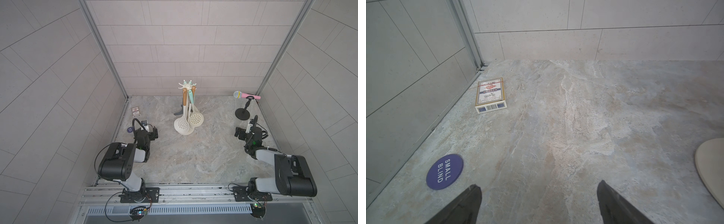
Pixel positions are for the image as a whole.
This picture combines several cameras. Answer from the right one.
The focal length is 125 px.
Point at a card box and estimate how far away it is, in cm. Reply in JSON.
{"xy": [491, 95], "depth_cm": 26.1}
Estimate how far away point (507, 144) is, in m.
0.20
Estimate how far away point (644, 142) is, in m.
0.19
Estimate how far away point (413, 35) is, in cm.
26.1
